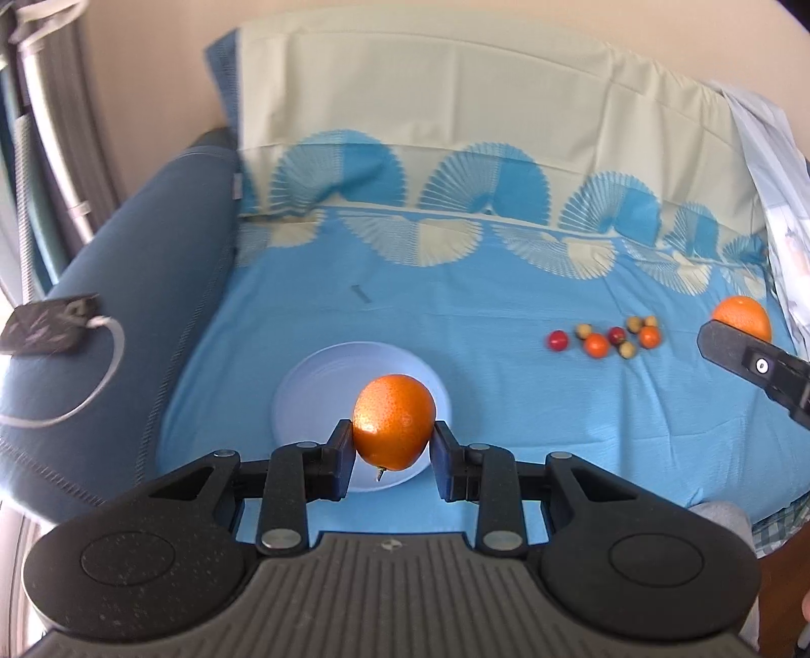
Q1. From this photo, how wide is the orange near (395,410) (millimetres)? A rough figure will do. Number only.
A1. 29

Q2. Which is closer: the orange near (395,410), the red tomato near (558,339)?
A2. orange

Q3. how far is it the red tomato near (558,339) to the orange near (395,410)
In millimetres, please. A rough figure will do. Number only.
A3. 434

